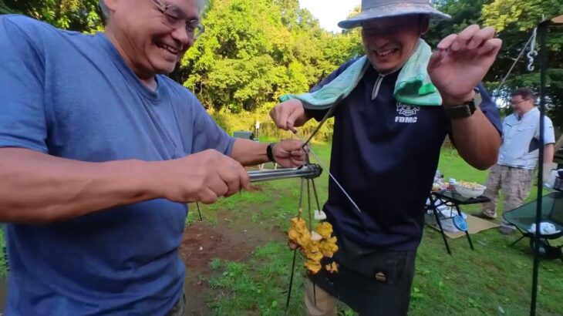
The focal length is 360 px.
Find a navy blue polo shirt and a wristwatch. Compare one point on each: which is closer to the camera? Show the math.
Navy blue polo shirt: at (385, 161), depth ≈ 112.6 cm
Wristwatch: at (463, 108), depth ≈ 92.9 cm
Depths: 92.9 < 112.6
Answer: wristwatch
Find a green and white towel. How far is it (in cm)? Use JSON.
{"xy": [403, 92], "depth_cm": 107.4}
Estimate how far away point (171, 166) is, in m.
0.68
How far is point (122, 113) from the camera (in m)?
0.78
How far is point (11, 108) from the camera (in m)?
0.62
